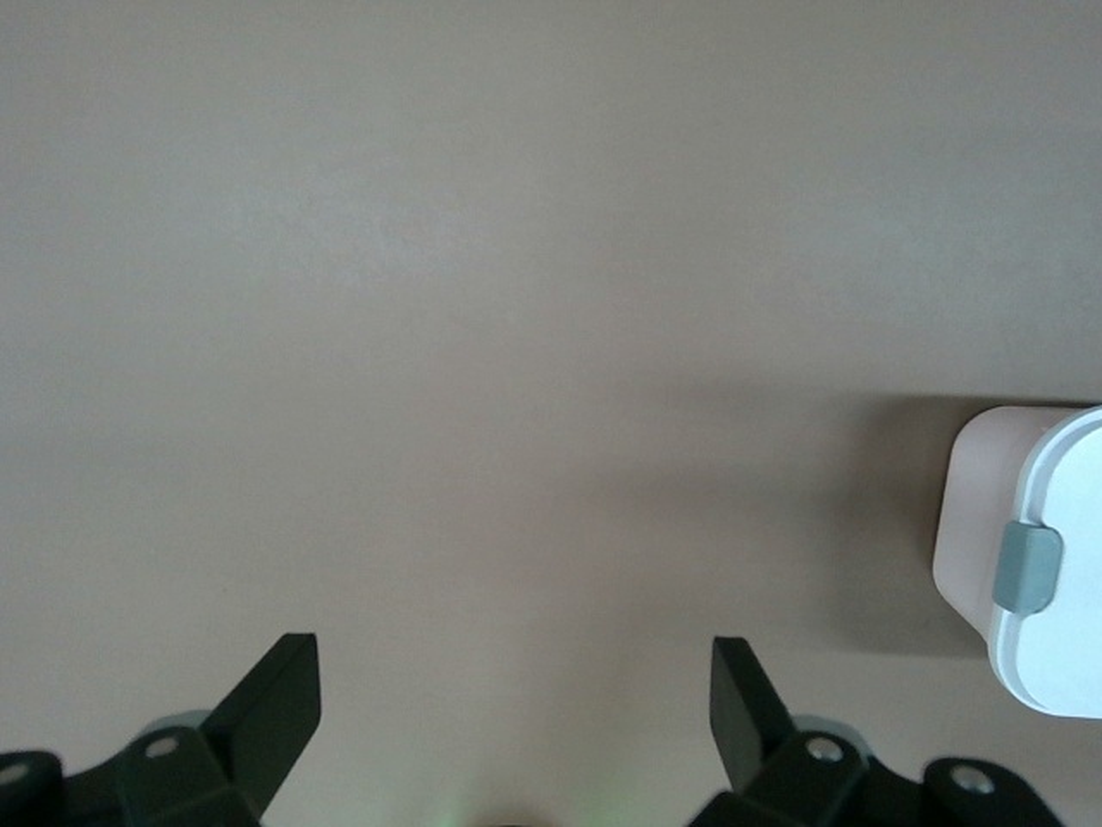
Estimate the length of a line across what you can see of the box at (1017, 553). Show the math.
Real size ≈ 22.6 cm
Edge pixels: (1017, 407), (1017, 698)
Size in the image = 698 − 407 = 291 px
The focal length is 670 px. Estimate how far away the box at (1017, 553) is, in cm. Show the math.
Depth = focal length × real size ÷ size in the image = 670 × 22.6 ÷ 291 = 52.0 cm
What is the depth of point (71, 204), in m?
0.577
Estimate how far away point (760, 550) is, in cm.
63.4
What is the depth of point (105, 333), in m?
0.598
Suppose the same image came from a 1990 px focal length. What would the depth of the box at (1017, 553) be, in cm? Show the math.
Depth = focal length × real size ÷ size in the image = 1990 × 22.6 ÷ 291 = 154.5 cm
